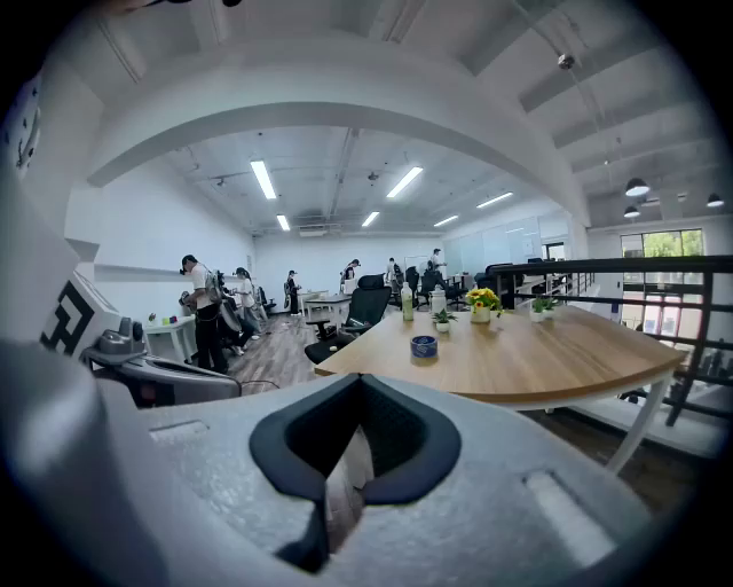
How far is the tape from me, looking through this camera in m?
0.52 m.
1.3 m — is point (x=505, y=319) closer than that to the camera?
Yep.
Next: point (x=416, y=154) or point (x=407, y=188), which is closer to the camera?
Point (x=416, y=154).
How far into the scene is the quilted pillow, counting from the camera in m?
Not in this picture.
